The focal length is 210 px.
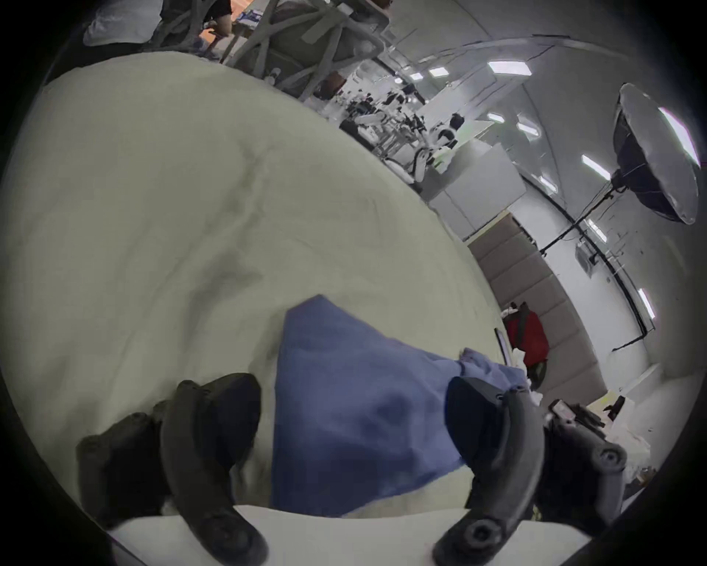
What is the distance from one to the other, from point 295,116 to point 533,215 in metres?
7.580

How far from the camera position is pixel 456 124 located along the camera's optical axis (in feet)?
6.827

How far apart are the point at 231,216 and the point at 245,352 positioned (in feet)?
0.345

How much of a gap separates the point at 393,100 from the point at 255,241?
3633mm

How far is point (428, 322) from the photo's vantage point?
0.259 metres

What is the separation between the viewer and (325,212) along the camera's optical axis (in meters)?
0.239

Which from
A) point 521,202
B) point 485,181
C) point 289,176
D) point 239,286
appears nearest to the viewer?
point 239,286

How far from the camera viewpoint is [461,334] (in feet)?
1.073

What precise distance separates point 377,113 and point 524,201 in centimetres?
600.0

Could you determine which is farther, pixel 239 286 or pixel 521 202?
pixel 521 202

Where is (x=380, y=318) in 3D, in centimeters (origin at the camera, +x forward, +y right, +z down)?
(19.6, 2.5, 3.3)

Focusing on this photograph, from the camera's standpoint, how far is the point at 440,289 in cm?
36.8

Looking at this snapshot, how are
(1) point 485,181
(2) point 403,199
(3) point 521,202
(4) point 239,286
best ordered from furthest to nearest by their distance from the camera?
(3) point 521,202 > (1) point 485,181 > (2) point 403,199 > (4) point 239,286

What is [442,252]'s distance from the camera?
1.812ft

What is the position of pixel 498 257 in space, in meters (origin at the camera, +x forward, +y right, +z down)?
(0.993, 0.804, -0.147)

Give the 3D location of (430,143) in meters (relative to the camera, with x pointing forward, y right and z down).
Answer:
(2.191, 0.979, -1.797)

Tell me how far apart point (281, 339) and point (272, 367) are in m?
0.018

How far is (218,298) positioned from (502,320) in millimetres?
979

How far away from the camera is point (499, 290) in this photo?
36.50 inches

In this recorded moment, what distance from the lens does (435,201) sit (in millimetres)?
2872

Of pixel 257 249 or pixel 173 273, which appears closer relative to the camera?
pixel 173 273

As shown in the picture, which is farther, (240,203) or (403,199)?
(403,199)

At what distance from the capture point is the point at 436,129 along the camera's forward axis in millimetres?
2139
